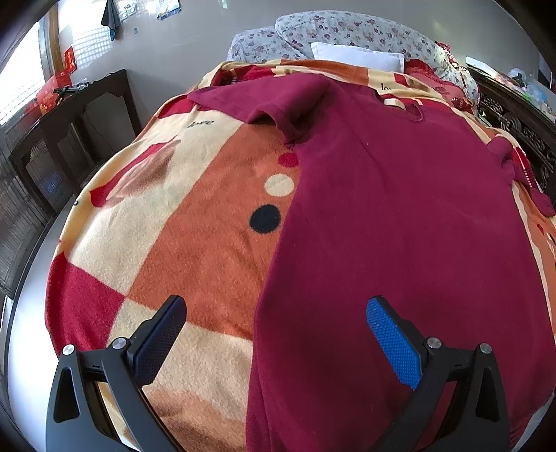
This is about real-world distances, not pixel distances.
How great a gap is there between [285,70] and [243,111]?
0.204 meters

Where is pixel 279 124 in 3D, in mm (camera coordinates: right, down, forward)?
(2, -128, 227)

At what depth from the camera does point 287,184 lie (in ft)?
0.745

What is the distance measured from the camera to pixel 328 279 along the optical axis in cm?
15.4

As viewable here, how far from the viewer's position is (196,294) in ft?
0.511

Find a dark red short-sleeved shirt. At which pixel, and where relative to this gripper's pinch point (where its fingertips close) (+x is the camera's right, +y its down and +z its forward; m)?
(399, 226), offset (0.114, -0.042, 0.046)

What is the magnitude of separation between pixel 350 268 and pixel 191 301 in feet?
0.415

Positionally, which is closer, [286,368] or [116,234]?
[286,368]

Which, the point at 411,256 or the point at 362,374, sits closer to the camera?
the point at 362,374

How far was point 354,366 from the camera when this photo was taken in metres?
0.114

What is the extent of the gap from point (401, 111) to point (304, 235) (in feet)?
1.076

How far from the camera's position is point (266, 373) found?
11.2 centimetres

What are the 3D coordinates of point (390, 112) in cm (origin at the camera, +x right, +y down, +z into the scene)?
(18.8, -20.4, 27.8)

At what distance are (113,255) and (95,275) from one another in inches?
1.16

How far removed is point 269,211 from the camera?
0.204 metres

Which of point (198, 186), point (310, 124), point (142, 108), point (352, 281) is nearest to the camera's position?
point (352, 281)

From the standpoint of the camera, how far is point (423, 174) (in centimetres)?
21.7

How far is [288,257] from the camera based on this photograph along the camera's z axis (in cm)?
16.5
